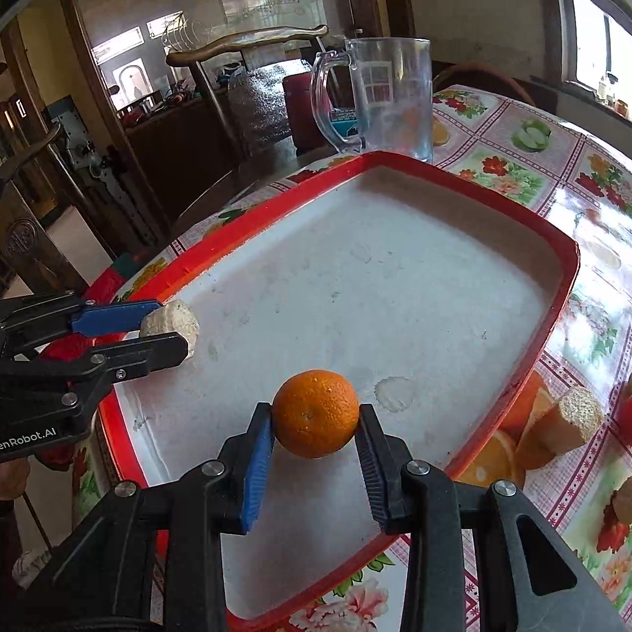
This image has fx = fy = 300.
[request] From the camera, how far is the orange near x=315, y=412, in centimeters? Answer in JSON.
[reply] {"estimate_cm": 10.4}
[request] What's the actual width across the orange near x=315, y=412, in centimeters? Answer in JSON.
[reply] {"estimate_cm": 3.3}
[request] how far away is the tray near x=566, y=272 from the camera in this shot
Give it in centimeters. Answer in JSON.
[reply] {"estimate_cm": 14.6}
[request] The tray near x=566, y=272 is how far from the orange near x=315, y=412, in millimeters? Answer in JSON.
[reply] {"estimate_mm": 191}
